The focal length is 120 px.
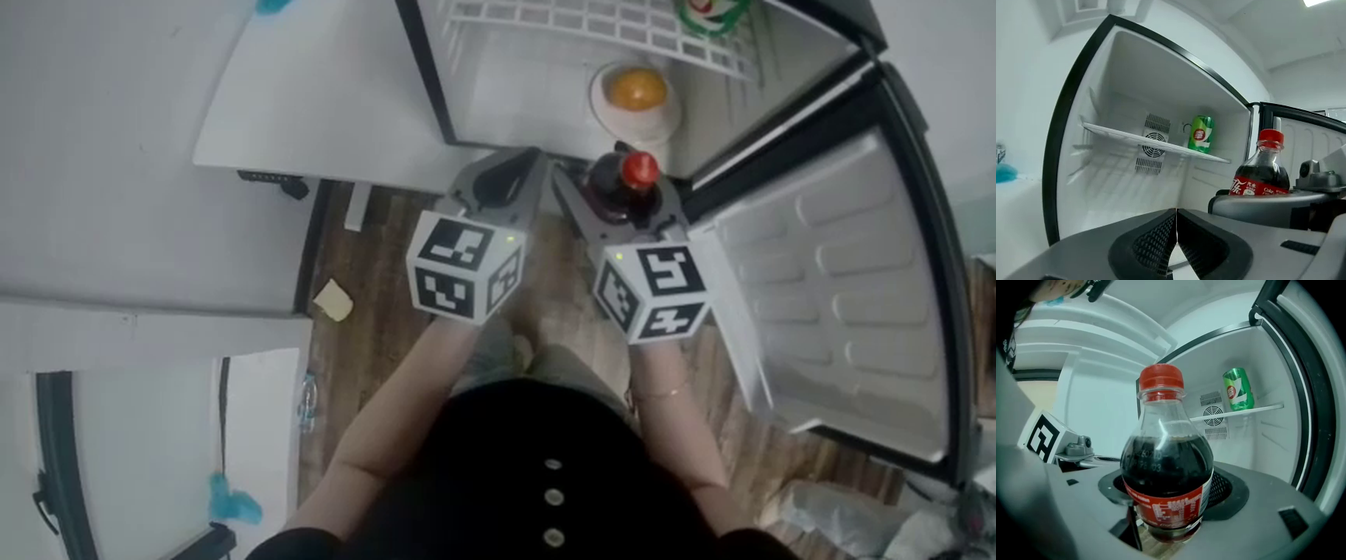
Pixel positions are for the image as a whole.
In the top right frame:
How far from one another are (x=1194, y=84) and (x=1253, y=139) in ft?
0.708

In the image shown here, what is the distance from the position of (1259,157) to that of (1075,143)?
0.772 feet

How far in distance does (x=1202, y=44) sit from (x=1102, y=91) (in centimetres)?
116.2

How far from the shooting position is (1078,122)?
0.133 meters

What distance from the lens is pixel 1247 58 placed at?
1440mm

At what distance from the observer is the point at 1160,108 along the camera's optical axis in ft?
1.276

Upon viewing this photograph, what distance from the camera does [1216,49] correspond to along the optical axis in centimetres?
102.2

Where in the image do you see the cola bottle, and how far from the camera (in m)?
(1259, 171), 0.098 m

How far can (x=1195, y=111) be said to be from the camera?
1.241 feet

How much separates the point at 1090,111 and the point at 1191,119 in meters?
0.340

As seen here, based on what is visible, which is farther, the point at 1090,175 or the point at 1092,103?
the point at 1090,175

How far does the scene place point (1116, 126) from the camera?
0.331 meters

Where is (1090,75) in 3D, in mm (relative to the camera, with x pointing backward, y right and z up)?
(-130, -105, 86)

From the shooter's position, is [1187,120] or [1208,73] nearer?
[1208,73]

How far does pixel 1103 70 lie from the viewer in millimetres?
169

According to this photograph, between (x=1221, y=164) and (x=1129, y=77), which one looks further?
(x=1221, y=164)

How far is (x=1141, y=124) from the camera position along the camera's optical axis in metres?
0.367

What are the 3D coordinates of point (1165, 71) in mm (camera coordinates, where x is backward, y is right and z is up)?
(-229, -12, 143)
